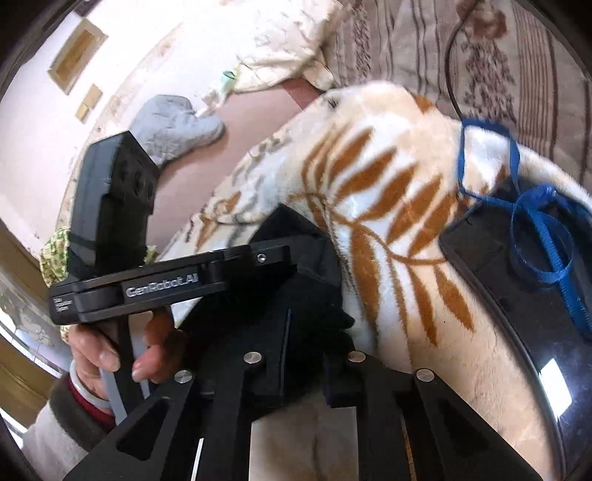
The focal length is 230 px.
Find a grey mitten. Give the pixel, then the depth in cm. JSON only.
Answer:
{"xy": [174, 126], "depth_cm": 43.8}

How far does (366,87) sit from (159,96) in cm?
81.4

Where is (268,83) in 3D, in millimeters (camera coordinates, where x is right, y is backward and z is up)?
(-84, -444, 426)

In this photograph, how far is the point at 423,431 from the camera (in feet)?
0.149

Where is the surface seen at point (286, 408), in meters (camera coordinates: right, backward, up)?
(-0.008, -0.108, -0.087)

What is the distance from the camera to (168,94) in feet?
1.907

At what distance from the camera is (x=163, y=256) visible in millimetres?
519

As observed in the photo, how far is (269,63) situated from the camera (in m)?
0.406

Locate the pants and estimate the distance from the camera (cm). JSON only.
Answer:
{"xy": [315, 266], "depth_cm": 12.6}

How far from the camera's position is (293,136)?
0.395 meters

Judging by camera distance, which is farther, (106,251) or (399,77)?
(399,77)

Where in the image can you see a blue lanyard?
[537, 259]

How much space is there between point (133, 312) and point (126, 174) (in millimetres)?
87

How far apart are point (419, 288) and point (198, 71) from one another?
926mm

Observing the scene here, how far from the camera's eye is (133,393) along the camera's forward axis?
9.8 cm

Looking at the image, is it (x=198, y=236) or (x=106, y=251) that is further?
(x=198, y=236)

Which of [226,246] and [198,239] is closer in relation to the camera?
[226,246]

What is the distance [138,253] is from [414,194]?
181 mm

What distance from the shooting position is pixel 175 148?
0.466 metres

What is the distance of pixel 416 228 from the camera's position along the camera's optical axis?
110mm
